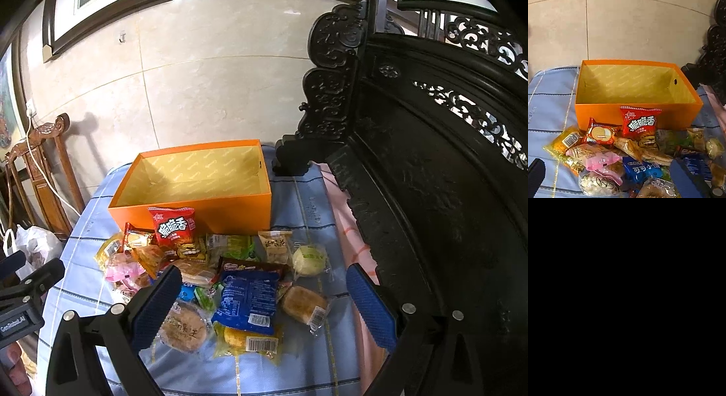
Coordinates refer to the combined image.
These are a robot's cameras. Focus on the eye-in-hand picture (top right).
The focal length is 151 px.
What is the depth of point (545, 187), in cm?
30.8
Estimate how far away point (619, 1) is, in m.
0.400
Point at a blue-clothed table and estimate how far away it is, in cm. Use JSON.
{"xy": [540, 128], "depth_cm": 42.0}
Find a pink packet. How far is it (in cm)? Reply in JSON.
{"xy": [597, 156], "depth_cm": 28.8}
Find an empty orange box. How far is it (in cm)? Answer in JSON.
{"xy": [599, 109], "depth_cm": 34.1}
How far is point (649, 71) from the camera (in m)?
0.506
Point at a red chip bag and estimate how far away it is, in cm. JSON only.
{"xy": [640, 122], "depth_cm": 33.1}
